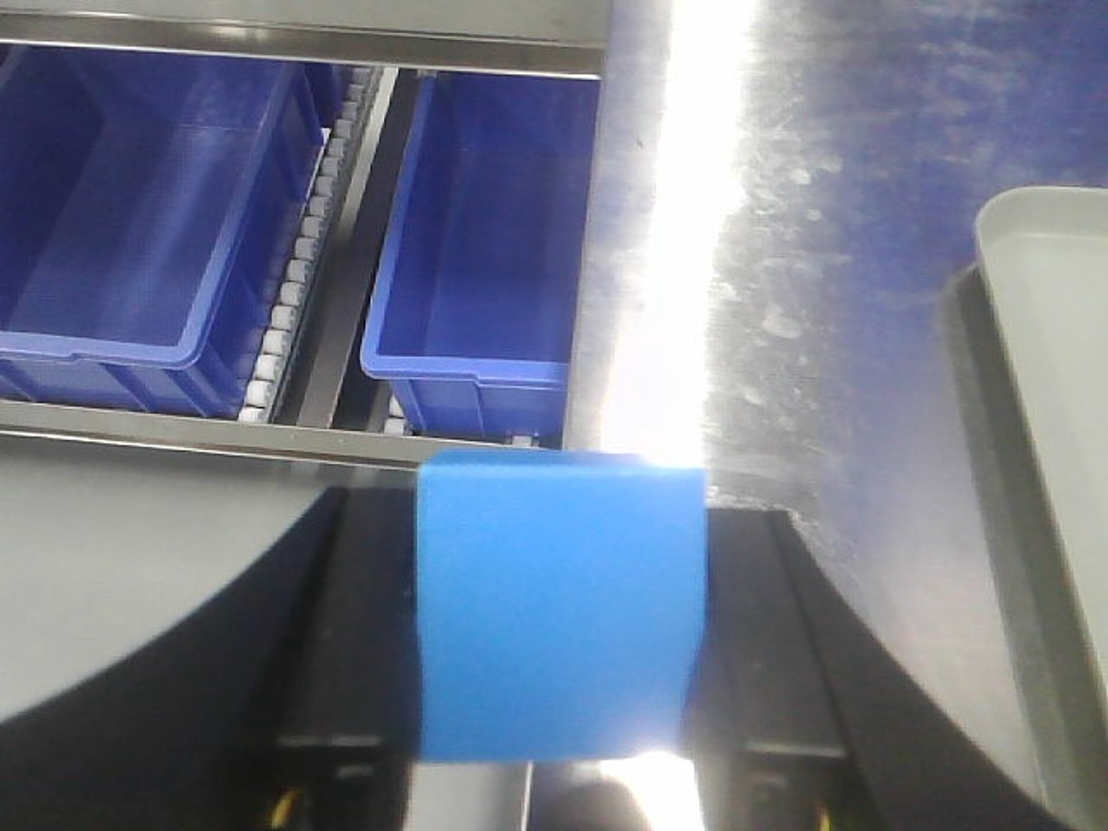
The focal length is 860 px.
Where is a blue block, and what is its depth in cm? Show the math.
Position in the image: (565, 608)
Edges: (561, 452), (561, 760)
Size in the image = 760 - 452 = 308 px
Actual size ≈ 3.7 cm
Distance = focal length × actual size / size in the image = 860 × 3.7 / 308 = 10.3 cm
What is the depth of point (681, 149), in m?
0.371
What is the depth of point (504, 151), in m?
1.061
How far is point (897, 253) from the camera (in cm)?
33.2
